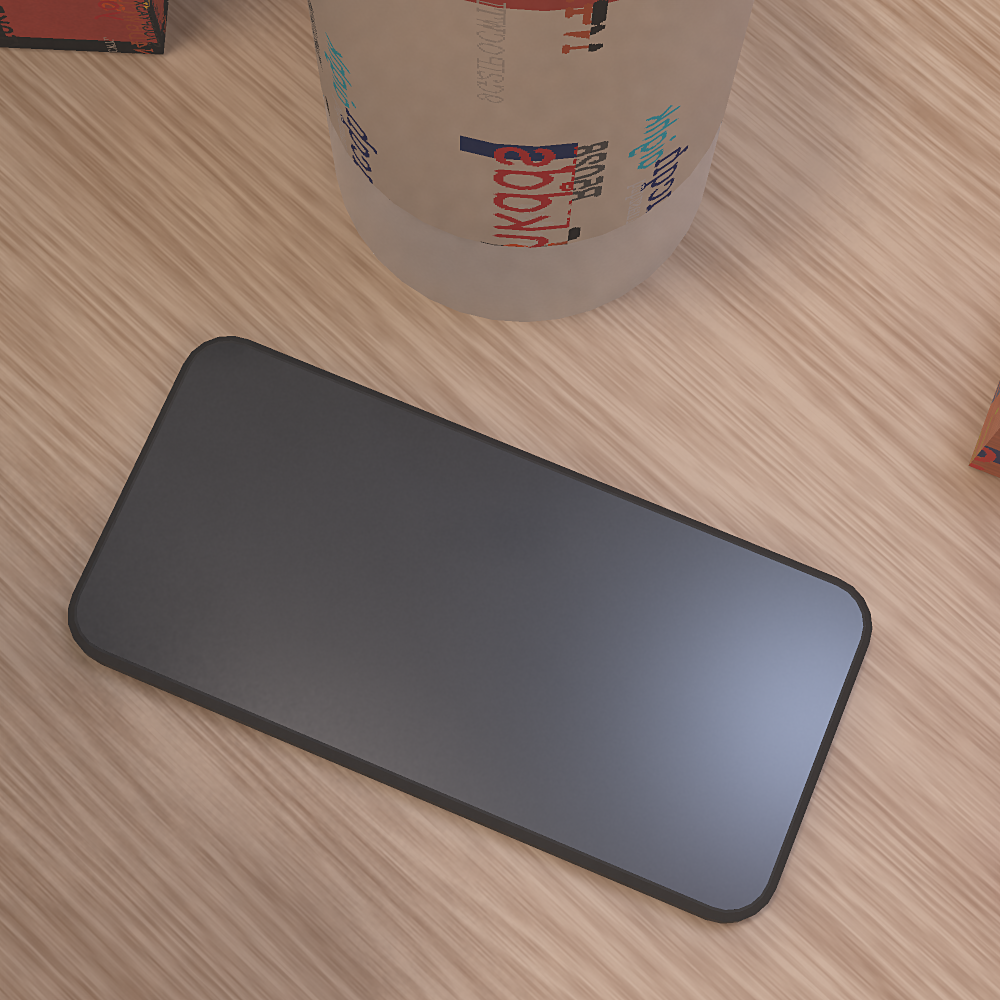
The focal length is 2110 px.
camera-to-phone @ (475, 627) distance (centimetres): 39.3
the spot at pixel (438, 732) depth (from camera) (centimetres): 38.8
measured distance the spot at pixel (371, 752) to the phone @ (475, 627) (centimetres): 3.0
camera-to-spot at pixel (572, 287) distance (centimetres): 40.2
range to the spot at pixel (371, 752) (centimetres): 38.7
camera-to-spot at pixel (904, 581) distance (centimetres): 40.4
